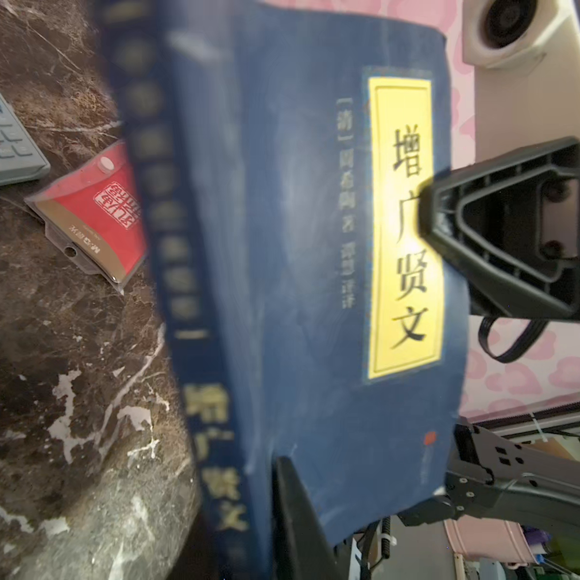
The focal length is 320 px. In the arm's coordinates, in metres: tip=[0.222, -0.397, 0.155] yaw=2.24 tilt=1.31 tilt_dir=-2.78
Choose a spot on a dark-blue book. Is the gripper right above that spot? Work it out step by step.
Dark-blue book: at (288, 111)
Spot straight below the gripper: (36, 525)
Offset right in the picture ≈ -0.047 m (as if seen from straight overhead; perspective puts the point's pixel right of the landing spot)
Offset up in the picture ≈ 0.059 m
Picture right, in the arm's axes = (cos(yaw), sin(yaw)) = (cos(2.24), sin(2.24)) = (-0.620, 0.784)
Picture up, in the arm's axes = (-sin(yaw), cos(yaw)) = (-0.784, -0.620)
Move = offset right × picture right + offset up × picture up = -0.047 × (-0.620, 0.784) + 0.059 × (-0.784, -0.620) = (-0.017, -0.073) m
New position = tip + move = (0.222, -0.397) + (-0.017, -0.073) = (0.205, -0.470) m
Distance to move = √((-0.017)² + (-0.073)²) = 0.075 m
Lined up (within 0.02 m)? 0.075 ≥ 0.02, so no
